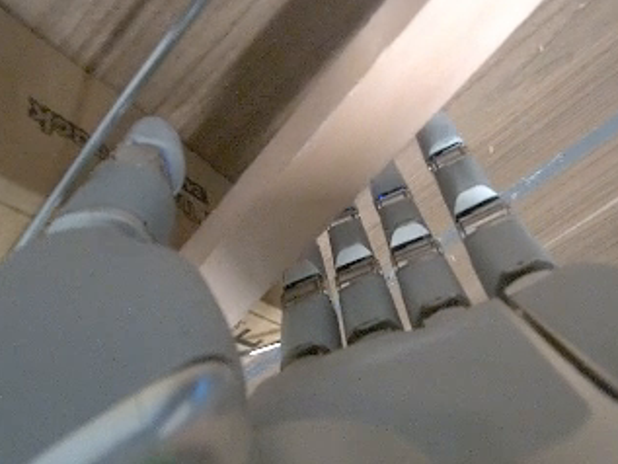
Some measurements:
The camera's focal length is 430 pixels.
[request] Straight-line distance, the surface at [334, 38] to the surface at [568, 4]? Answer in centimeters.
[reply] Approximately 11.2 cm.
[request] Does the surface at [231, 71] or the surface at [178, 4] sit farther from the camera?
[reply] The surface at [231, 71].
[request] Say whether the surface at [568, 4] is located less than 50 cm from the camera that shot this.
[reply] Yes.
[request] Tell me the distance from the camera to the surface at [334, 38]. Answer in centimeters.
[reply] Approximately 17.0 cm.
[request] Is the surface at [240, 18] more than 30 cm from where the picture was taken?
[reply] No.
